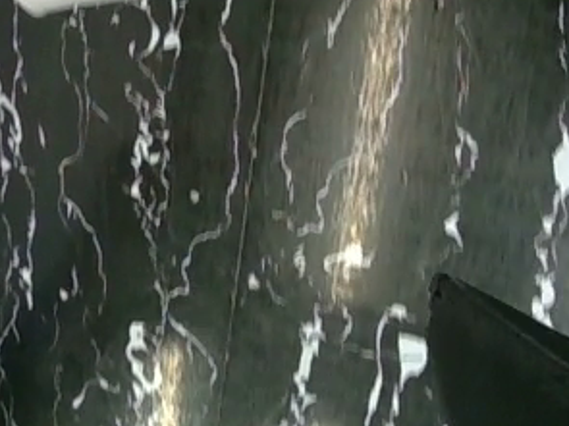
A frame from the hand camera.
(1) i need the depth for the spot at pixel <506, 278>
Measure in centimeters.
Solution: roughly 29.6 centimeters
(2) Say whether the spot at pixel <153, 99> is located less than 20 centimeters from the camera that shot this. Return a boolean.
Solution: false
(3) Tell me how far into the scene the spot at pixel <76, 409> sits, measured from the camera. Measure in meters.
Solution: roughly 0.464 meters
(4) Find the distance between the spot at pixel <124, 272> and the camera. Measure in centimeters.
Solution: roughly 40.1 centimeters
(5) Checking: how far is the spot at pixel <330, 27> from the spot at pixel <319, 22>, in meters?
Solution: roughly 0.005 meters
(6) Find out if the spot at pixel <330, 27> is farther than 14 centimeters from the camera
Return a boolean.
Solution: true
